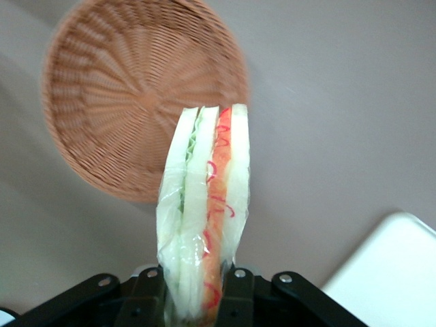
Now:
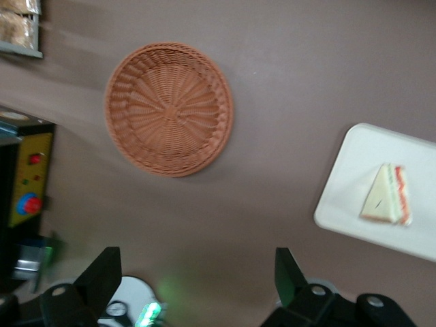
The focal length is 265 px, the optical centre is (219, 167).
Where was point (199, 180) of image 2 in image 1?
hidden
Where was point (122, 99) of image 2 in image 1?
[82, 53]
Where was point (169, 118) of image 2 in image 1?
[143, 108]
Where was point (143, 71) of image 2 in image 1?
[129, 24]
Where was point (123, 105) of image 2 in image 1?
[81, 64]
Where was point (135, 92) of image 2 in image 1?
[108, 52]
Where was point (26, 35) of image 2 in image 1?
out of view
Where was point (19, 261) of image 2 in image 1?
out of view
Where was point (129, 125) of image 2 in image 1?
[80, 97]
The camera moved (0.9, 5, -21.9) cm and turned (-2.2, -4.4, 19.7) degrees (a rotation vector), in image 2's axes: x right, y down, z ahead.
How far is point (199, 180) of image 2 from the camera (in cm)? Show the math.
Match in image 1: hidden, so can't triangulate
Depth ≈ 67.1 cm
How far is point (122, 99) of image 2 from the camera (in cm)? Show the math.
Match in image 1: (82, 53)
Lens distortion: small
With the camera's turn undone = (82, 53) rotated by (2.2, 4.4, -19.7) degrees = (74, 94)
Parallax in x = 74 − 122 = -48 px
Pixels from centre = 74 − 219 = -145 px
Depth = (focal length × move right − pixels from centre × move ahead) ÷ parallax = (265 × 0.9 − (-145) × (-21.9)) ÷ (-48) = (238.5 − 3175.5) ÷ (-48) = -2937 ÷ (-48) = 61.2 cm
